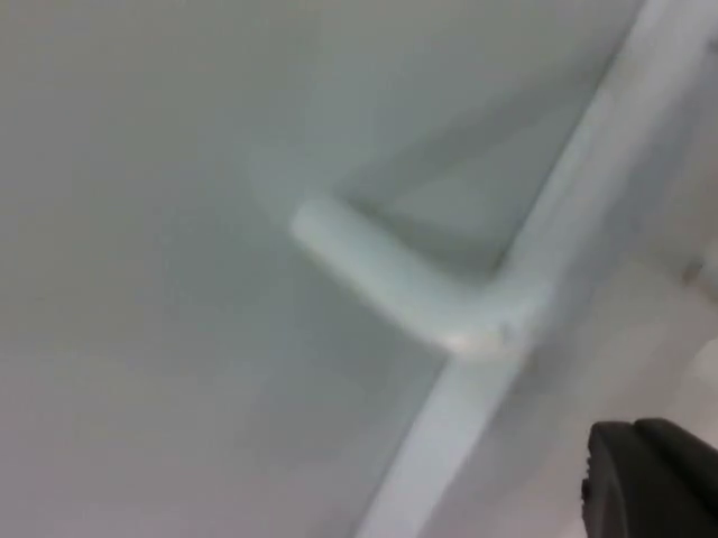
> What's the depth of the spot at pixel [241, 237] in this frame? Measure in mm.
I'd say 131 mm.
> What's the depth of the spot at pixel [644, 507] in this frame? Measure in mm.
I'd say 89 mm.
> What's the depth of the spot at pixel [610, 515] in this frame? Measure in mm.
I'd say 106 mm.
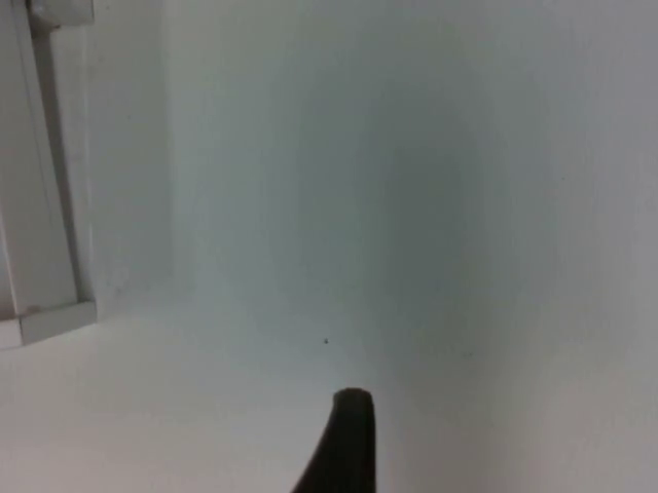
> What's the depth of the spot at pixel [370, 295] in this frame? Measure in mm.
I'd say 328 mm.
> What's the depth of the spot at pixel [327, 272] in this frame? Measure in mm.
I'd say 330 mm.
> What's the depth of the spot at pixel [586, 143] in this frame? Measure in mm.
I'd say 327 mm.
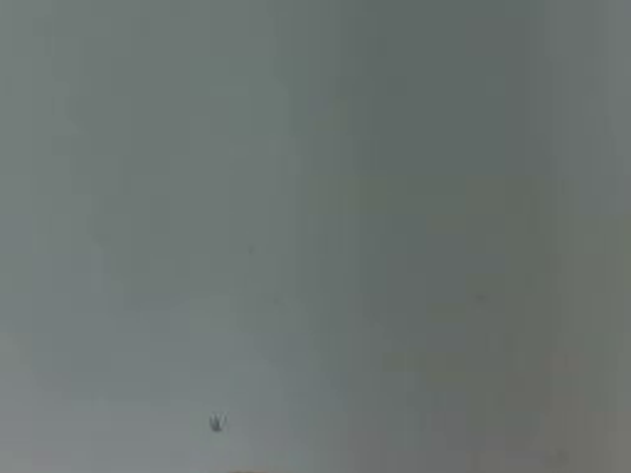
> What's the depth of the spot at pixel [173, 420] in this frame? Measure in mm.
I'd say 331 mm.
> What's the depth of the spot at pixel [134, 429] in this frame? Measure in mm.
I'd say 331 mm.
> What's the depth of the spot at pixel [336, 3] in this frame? Measure in mm.
I'd say 338 mm.
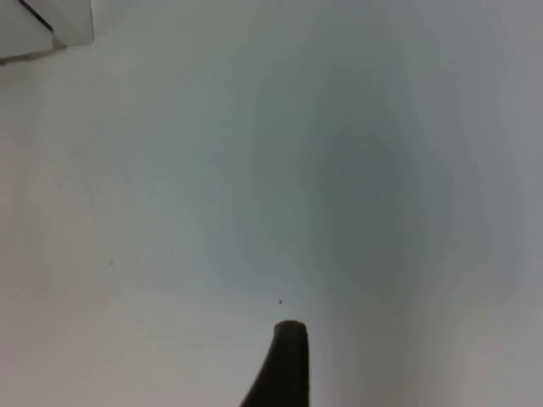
> What's the depth of the spot at pixel [499, 219] in this frame? Measure in mm.
I'd say 323 mm.
> What's the depth of the spot at pixel [539, 334] in this frame? Measure in mm.
I'd say 314 mm.
> What's the depth of the spot at pixel [539, 118] in this frame? Measure in mm.
I'd say 328 mm.
